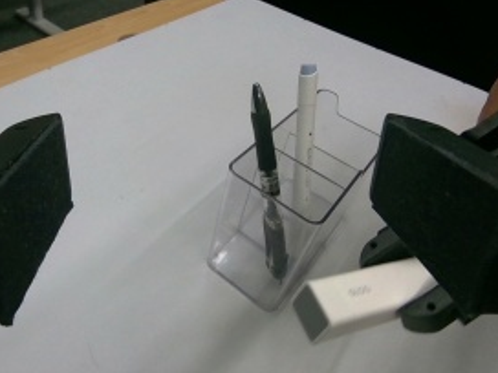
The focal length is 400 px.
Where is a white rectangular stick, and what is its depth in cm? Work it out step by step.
Location: (359, 295)
Opposite edges: (357, 269), (375, 324)
Size in the image = √((375 − 357)² + (324 − 269)²) = 58 px
Actual size ≈ 2.3 cm
Distance from the camera = focal length × actual size / size in the image = 400 × 2.3 / 58 = 15.9 cm
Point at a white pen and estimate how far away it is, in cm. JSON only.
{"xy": [304, 130], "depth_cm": 27.9}
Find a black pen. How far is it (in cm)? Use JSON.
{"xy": [266, 169], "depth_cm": 24.9}
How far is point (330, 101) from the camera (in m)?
0.31
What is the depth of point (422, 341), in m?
0.27
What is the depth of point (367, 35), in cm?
96.0
